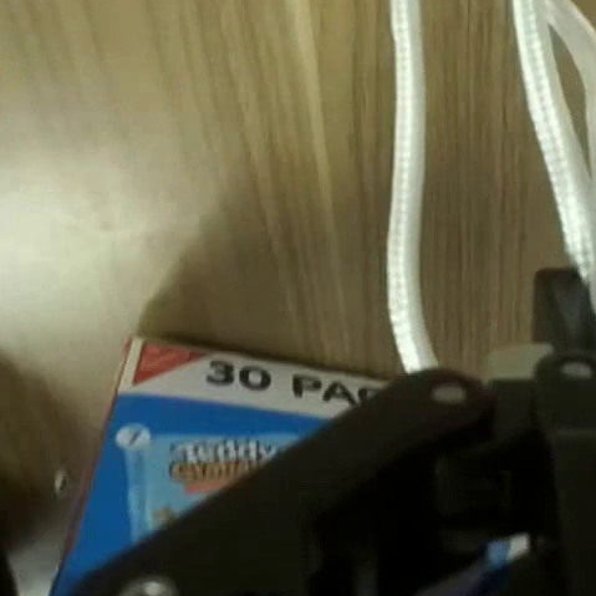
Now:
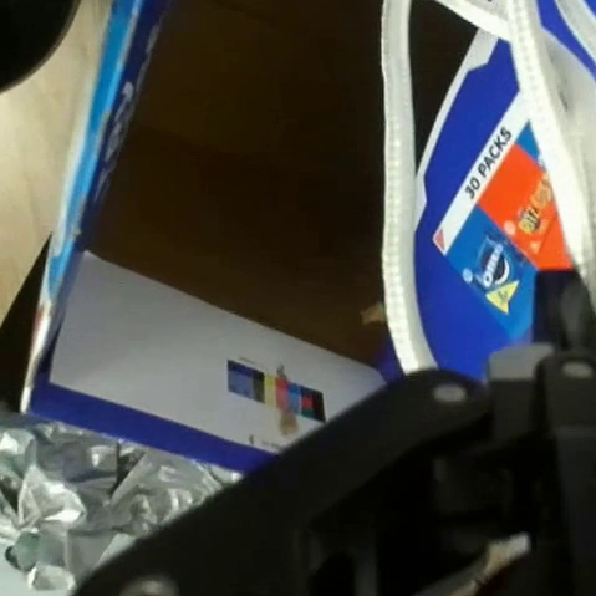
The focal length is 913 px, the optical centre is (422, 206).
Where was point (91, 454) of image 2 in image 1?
out of view
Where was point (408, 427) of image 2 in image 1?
on the gripper
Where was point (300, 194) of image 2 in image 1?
out of view
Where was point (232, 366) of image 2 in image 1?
out of view
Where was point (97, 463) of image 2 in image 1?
out of view
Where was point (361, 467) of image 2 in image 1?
on the gripper
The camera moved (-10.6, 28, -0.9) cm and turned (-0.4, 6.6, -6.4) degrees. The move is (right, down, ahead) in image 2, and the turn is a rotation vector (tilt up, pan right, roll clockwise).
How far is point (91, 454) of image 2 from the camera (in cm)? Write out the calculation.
Same point in image 1: out of view, so can't triangulate
Estimated depth ≈ 33.9 cm
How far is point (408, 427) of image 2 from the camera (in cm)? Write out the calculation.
Same point in image 1: it moves with the camera, so can't triangulate
Estimated depth ≈ 11.2 cm
